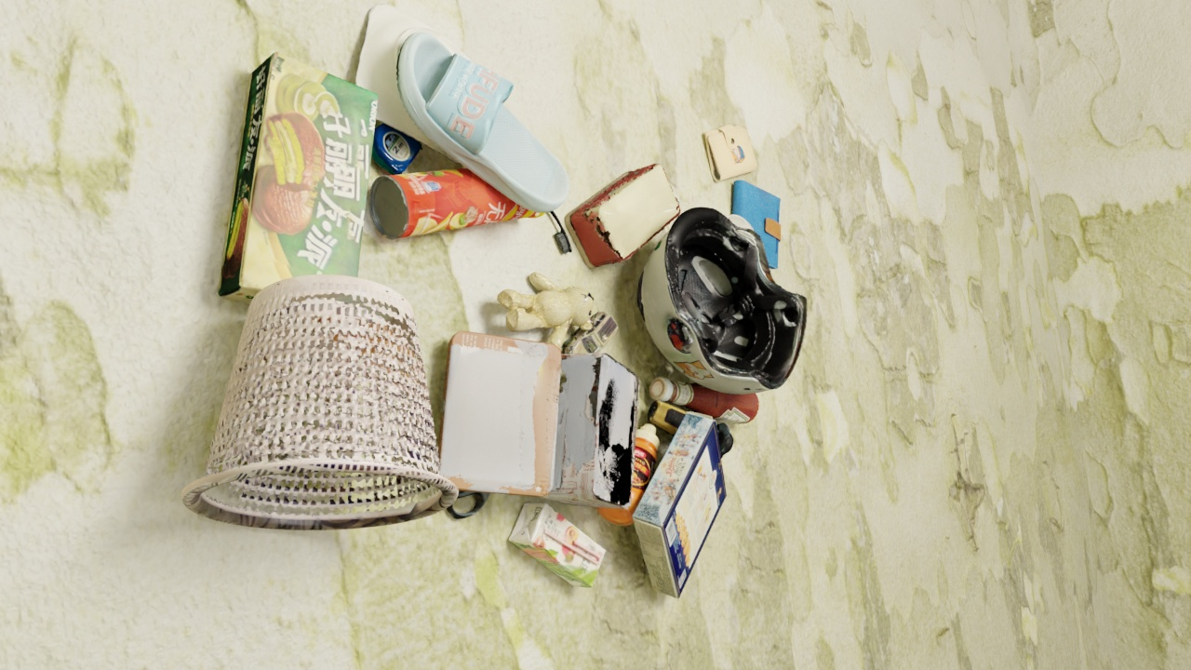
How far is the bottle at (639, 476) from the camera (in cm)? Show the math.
Opposite edges: (655, 427), (608, 522)
Physical size ≈ 14.0 cm
Apparent size = sqrt((655 - 608)^2 + (522 - 427)^2) = 106 px
Focal length ≈ 850 px
Distance = focal length * physical size / apparent size = 850 * 14.0 / 106 = 112.3 cm
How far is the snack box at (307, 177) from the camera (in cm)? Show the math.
Opposite edges: (278, 53), (241, 298)
Physical size ≈ 24.5 cm
Apparent size = sqrt((278 - 241)^2 + (298 - 53)^2) = 248 px
Distance = focal length * physical size / apparent size = 850 * 24.5 / 248 = 84.0 cm
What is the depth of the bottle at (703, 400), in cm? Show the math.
Opposite edges: (648, 391), (757, 411)
Physical size ≈ 16.3 cm
Apparent size = sqrt((757 - 648)^2 + (411 - 391)^2) = 111 px
Distance = focal length * physical size / apparent size = 850 * 16.3 / 111 = 124.8 cm
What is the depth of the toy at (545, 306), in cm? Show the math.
Opposite edges: (499, 292), (591, 327)
Physical size ≈ 12.1 cm
Apparent size = sqrt((591 - 499)^2 + (327 - 292)^2) = 98 px
Distance = focal length * physical size / apparent size = 850 * 12.1 / 98 = 104.9 cm
